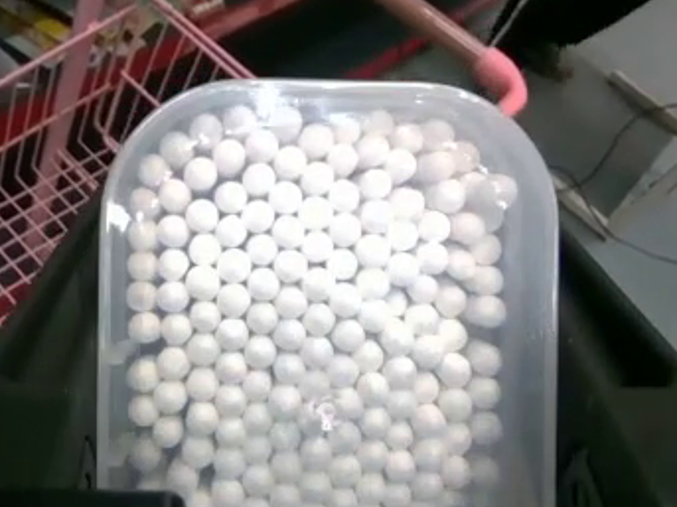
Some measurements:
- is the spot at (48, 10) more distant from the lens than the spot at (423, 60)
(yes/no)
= no
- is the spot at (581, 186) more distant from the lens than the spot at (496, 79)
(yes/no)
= yes
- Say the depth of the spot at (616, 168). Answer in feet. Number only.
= 7.2
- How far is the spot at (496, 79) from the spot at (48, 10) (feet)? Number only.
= 2.3
